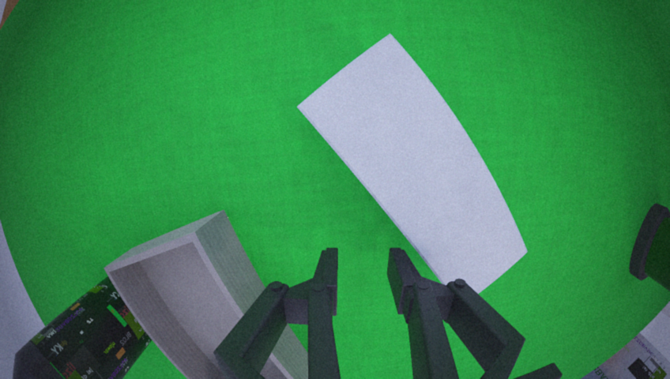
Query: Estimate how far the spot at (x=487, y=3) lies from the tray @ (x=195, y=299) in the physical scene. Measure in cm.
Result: My estimate is 25.4 centimeters.
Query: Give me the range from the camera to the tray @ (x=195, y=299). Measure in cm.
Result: About 14.2 centimeters from the camera.
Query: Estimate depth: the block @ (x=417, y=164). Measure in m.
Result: 0.089 meters.
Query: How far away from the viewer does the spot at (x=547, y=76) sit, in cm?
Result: Looks like 10.4 centimeters.
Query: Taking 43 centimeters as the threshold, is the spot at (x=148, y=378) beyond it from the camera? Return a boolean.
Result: False
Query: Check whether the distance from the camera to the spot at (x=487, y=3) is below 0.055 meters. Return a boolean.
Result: False
